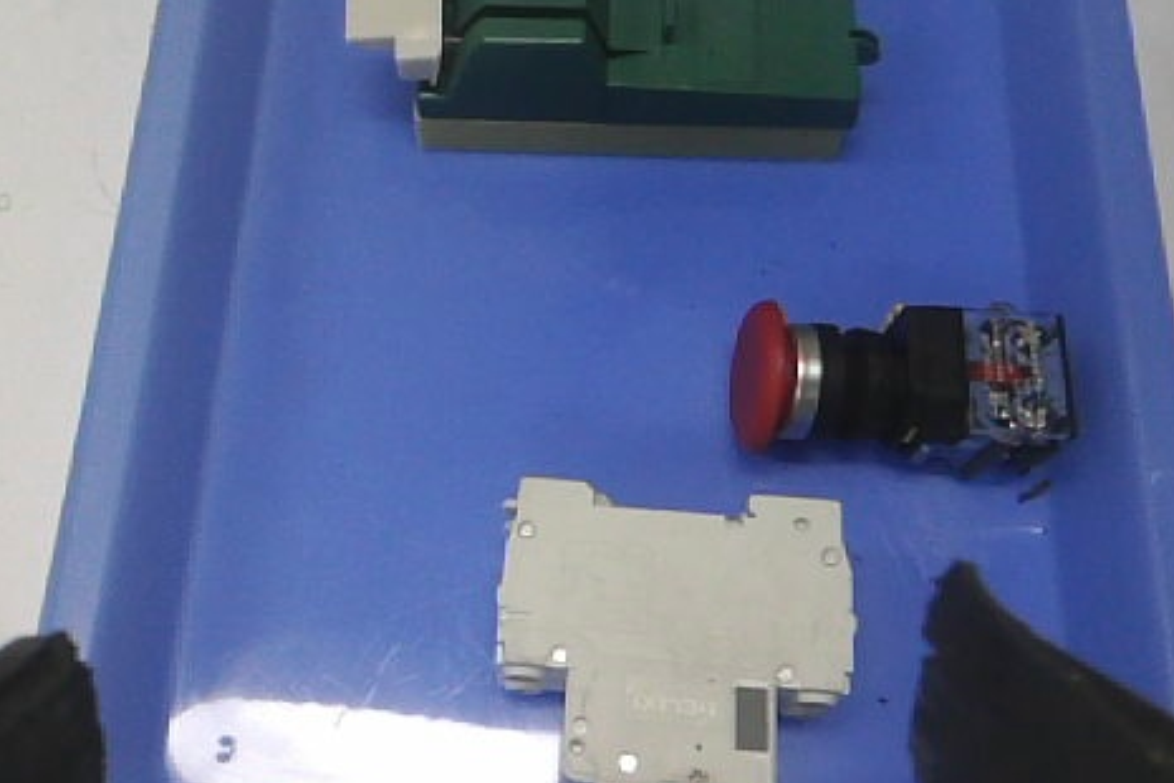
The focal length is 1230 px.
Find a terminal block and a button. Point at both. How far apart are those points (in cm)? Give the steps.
Terminal block: pixel (680, 635), depth ≈ 26.8 cm
Button: pixel (907, 375), depth ≈ 29.7 cm
Offset across the image ≈ 8.2 cm
Depth offset = 29.7 - 26.8 = 2.9 cm
Straight-line distance = √(offset across the image² + depth offset²) = √(8.2² + 2.9²) = 8.7 cm
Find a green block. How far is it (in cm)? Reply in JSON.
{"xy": [632, 46], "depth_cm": 33.0}
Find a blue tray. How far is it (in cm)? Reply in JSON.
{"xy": [332, 304], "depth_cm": 33.8}
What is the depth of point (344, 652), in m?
0.302
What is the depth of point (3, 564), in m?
0.316
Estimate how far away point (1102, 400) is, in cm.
30.4
